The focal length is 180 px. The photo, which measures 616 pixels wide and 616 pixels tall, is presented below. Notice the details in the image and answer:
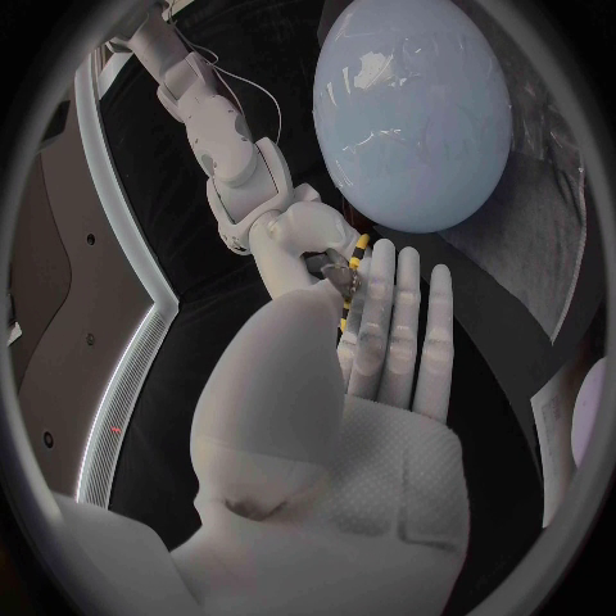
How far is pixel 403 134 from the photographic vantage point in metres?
0.073

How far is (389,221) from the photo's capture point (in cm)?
13.5

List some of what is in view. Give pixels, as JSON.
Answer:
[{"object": "yellow-handled scissors", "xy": [349, 276]}, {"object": "pale blue balloon", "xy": [415, 109]}, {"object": "white packet", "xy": [555, 434]}]

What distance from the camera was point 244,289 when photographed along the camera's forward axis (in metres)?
1.184

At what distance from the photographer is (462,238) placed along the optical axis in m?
0.180

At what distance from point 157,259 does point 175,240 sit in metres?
0.248

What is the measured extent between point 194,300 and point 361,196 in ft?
5.253

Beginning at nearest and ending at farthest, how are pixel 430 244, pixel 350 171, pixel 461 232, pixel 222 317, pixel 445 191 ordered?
pixel 445 191, pixel 350 171, pixel 461 232, pixel 430 244, pixel 222 317

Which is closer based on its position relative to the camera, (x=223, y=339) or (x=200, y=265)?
(x=223, y=339)

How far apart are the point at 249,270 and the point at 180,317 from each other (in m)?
0.717

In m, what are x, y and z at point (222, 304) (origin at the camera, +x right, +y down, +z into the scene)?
(-0.616, -0.020, 1.152)

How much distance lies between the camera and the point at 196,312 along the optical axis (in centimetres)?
120.2

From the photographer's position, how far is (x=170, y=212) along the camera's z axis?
3.129 ft

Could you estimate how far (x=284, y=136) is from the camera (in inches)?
33.17

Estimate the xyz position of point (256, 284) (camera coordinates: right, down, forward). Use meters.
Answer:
(-0.370, -0.134, 1.174)

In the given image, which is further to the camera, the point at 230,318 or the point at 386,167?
the point at 230,318

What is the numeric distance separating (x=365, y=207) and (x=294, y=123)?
1034mm

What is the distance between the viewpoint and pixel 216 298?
1.237m
